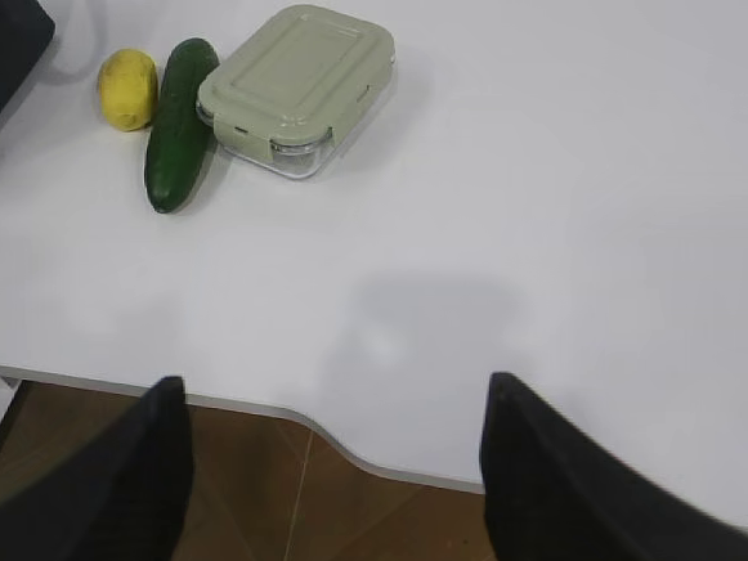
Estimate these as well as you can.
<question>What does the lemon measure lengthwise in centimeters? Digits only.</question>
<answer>6.1</answer>
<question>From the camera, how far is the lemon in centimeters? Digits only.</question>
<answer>47.4</answer>
